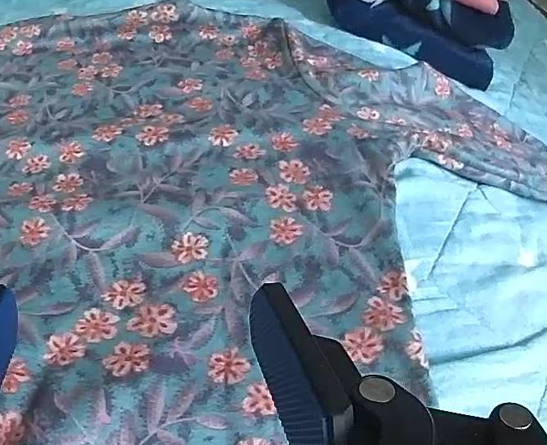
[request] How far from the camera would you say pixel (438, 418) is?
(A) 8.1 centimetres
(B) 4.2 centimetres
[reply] A
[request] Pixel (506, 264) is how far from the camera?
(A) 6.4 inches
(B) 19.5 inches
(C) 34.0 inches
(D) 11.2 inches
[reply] D
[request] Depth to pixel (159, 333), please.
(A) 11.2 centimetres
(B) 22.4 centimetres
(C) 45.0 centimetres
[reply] B
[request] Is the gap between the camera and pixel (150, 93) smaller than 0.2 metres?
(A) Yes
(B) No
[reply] B
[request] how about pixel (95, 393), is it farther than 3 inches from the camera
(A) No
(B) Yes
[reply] B
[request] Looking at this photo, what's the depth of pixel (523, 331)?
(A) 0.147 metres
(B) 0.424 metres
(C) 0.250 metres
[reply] C
